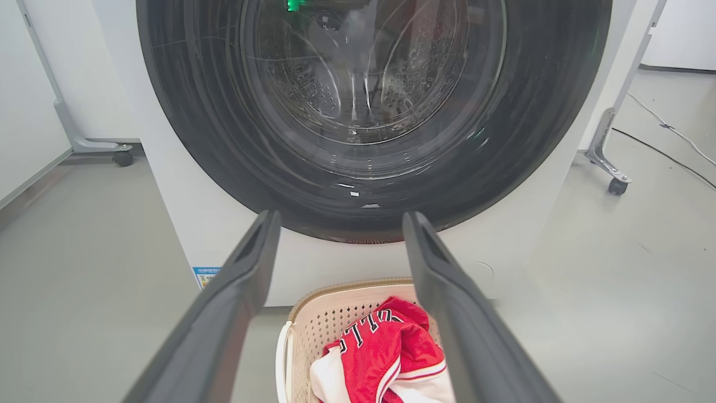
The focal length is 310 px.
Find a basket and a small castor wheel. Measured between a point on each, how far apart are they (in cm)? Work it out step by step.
Basket: at (335, 305), depth: about 47.7 cm
Small castor wheel: at (616, 189), depth: about 95.2 cm
Offset in the image plane: about 88.7 cm
Depth offset = 95.2 - 47.7 = 47.5 cm
Straight-line distance = sqrt(offset in the image plane^2 + depth offset^2) = sqrt(88.7^2 + 47.5^2) = 100.6 cm
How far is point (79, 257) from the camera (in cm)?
69.6
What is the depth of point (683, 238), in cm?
78.4
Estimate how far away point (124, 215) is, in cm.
82.3
